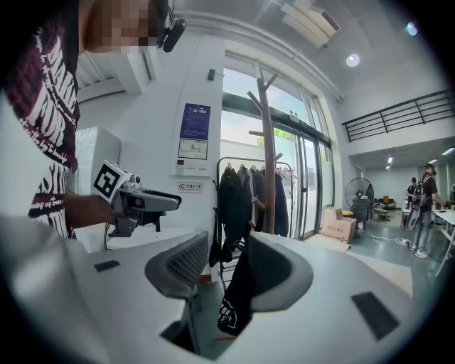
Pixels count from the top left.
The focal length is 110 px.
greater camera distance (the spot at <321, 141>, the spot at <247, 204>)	The spot at <321, 141>.
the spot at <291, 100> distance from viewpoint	2221 mm.
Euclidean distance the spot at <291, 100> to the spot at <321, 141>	1414 mm.
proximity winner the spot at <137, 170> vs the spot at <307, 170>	The spot at <137, 170>.
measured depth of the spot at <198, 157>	1068 mm.
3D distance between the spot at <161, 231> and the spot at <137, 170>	655 mm.
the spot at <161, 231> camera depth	864 mm.
